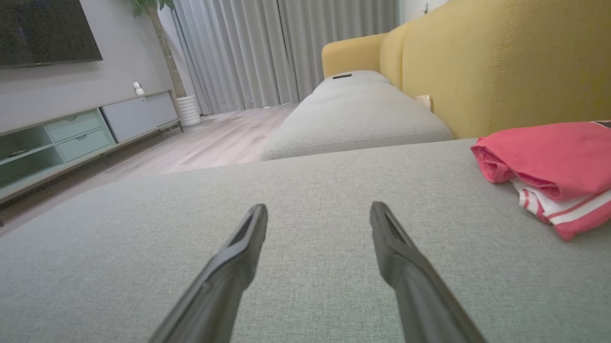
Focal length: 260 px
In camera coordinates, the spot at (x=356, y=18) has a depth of 3.38 m.
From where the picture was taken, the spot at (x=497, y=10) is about 0.51 m away.
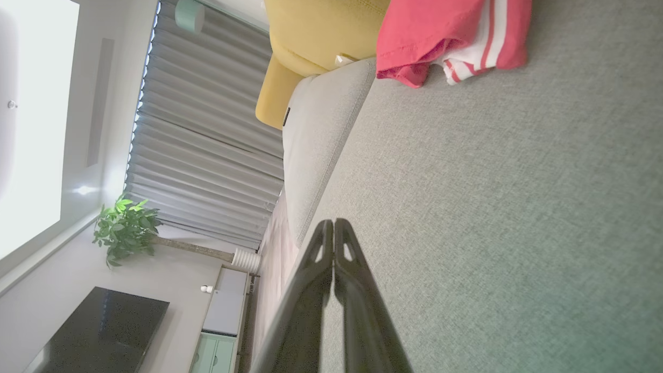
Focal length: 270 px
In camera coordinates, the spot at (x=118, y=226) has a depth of 2.89 m.
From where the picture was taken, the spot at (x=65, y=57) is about 2.39 m away.
